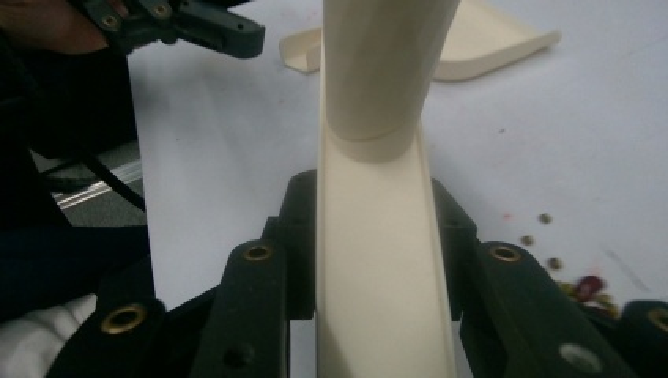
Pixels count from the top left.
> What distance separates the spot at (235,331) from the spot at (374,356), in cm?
3
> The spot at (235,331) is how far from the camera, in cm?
5
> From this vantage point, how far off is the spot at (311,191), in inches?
4
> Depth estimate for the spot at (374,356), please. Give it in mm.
65
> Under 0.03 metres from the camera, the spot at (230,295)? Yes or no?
No
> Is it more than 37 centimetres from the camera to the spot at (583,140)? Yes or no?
No
